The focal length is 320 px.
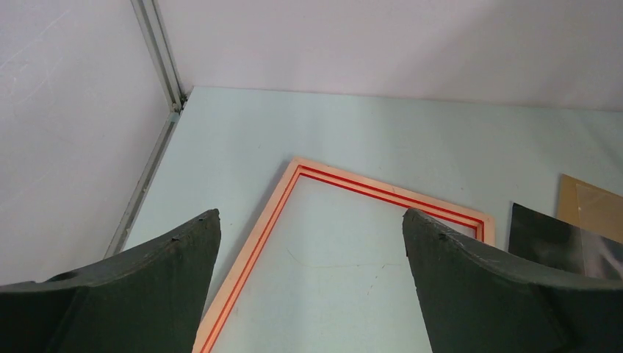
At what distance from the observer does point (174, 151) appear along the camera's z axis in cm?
55.9

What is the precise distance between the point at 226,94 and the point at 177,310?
24.52 inches

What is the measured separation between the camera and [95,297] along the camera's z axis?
6.5 cm

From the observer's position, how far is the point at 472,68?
0.65 m

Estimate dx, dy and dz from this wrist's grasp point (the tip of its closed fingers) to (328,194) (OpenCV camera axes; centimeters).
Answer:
(2.6, 1.0, 36.6)

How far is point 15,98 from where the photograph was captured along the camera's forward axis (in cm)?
32.0

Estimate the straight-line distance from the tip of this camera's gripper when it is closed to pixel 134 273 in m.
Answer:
0.08

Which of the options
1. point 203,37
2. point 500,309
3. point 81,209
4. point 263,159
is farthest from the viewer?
point 203,37

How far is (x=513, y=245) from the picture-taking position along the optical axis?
0.47 m

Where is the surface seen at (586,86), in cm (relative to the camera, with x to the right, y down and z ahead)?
(58.6, -19.4, 67.2)

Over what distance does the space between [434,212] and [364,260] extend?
0.478 ft

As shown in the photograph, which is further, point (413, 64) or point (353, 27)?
point (413, 64)

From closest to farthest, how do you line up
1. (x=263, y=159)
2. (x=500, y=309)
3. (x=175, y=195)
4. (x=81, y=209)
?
(x=500, y=309)
(x=81, y=209)
(x=175, y=195)
(x=263, y=159)

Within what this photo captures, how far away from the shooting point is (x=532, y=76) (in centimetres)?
65.6

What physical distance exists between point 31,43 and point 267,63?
387 mm

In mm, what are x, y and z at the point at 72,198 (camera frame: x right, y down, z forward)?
(-311, 28, 402)

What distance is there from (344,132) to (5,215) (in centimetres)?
49.2

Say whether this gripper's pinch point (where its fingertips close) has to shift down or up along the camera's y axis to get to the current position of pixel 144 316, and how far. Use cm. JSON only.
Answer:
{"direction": "down", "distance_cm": 1.8}

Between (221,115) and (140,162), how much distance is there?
17.1 cm

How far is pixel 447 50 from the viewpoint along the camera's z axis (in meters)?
0.62

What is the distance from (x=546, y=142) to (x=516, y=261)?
69.2 cm

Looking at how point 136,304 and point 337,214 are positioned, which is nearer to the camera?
point 136,304

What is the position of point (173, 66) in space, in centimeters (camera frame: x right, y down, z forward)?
(-29.3, -23.0, 65.6)

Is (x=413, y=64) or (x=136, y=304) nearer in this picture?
(x=136, y=304)

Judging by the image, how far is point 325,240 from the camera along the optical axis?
46.2cm

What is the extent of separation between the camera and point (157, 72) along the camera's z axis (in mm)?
616

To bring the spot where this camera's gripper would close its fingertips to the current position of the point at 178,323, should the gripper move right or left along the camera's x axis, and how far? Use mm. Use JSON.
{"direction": "left", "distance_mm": 43}
